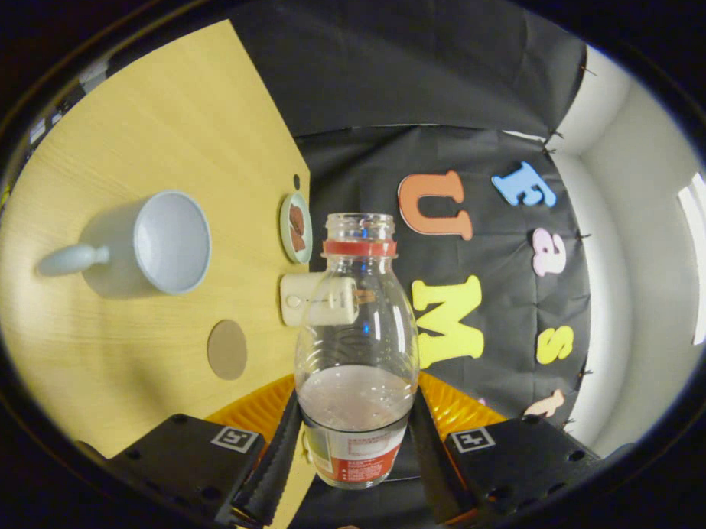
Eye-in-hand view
the spot at pixel x=261, y=254 vs the little green plate near x=296, y=227 farther	the little green plate near x=296, y=227
viewer distance to the spot at pixel x=263, y=404	3.8 inches
the spot at pixel x=526, y=118–the little green plate near x=296, y=227 distance	58.7 inches
the spot at pixel x=255, y=305 z-depth	17.2 inches
farther-by the spot at pixel x=536, y=159 vs the spot at pixel x=496, y=338	10.2 inches
